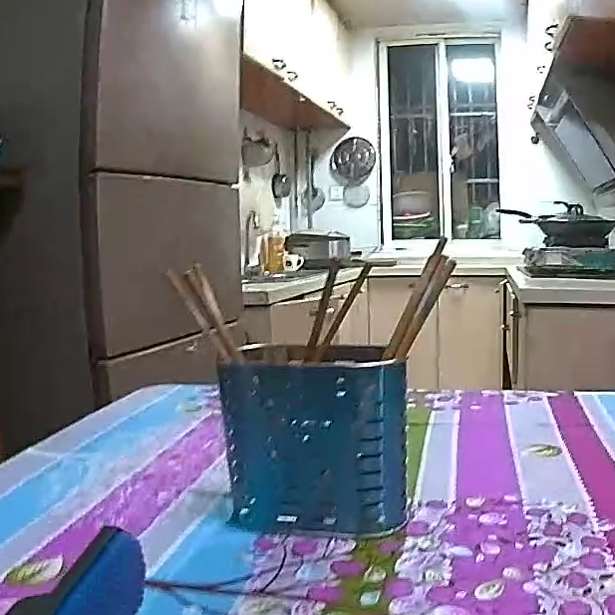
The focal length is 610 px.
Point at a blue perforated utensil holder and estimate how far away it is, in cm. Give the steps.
Pixel: (312, 434)
Endpoints: (226, 441), (405, 441)
Apparent span = 405 - 226 = 179 px
Actual span ~ 14.1 cm
Distance from the camera = focal length * actual span / apparent span = 610 * 14.1 / 179 = 48.1 cm
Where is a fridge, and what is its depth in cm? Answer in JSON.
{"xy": [91, 47], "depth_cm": 93.3}
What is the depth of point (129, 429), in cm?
73.3
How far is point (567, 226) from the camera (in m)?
2.37
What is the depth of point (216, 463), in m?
0.62
